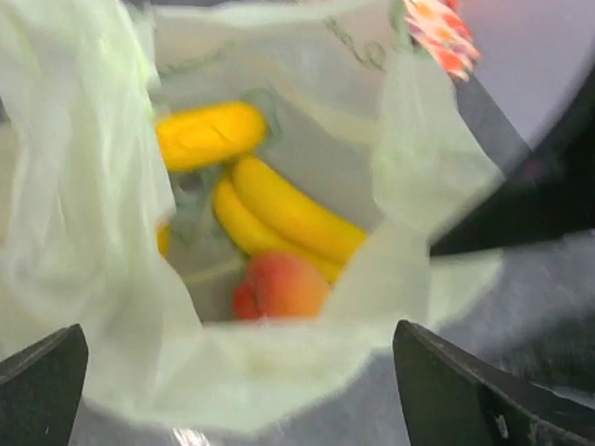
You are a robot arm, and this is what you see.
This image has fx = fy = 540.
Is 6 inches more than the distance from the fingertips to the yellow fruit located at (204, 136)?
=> No.
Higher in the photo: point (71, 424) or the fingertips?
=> The fingertips.
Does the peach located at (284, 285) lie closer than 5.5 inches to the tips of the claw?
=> No.
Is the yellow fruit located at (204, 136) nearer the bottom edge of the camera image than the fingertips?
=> No.
